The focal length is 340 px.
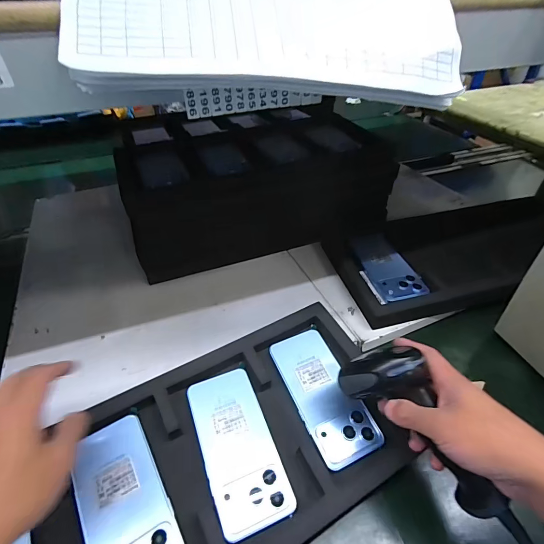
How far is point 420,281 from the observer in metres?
0.549

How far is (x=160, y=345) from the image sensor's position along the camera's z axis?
1.577ft

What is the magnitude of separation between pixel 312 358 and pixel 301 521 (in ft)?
0.569

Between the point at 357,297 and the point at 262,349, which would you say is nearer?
the point at 262,349

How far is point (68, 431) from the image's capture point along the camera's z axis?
0.944ft

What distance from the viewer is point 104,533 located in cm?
31.1

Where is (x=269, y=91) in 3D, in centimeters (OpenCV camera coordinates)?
(-0.2, -15.2, 28.5)

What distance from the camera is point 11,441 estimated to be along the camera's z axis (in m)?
0.233

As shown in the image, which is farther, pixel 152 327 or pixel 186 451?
pixel 152 327

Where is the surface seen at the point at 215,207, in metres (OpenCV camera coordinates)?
(-0.099, -0.113, 0.599)

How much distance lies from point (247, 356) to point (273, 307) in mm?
127

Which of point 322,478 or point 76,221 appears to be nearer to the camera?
point 322,478

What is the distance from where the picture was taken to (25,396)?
0.276 metres

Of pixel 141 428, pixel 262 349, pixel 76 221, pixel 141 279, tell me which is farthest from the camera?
pixel 76 221

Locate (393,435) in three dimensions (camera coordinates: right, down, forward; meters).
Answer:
(0.141, 0.189, 0.393)

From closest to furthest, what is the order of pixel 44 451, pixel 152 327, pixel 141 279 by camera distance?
1. pixel 44 451
2. pixel 152 327
3. pixel 141 279

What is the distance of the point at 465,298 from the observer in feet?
1.627

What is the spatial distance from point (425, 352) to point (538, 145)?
3.084 ft

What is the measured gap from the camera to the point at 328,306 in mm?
542

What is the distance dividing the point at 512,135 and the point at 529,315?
2.845ft

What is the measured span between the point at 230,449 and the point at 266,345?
5.03 inches

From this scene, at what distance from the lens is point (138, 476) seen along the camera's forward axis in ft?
1.122

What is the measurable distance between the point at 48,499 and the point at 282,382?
9.72 inches
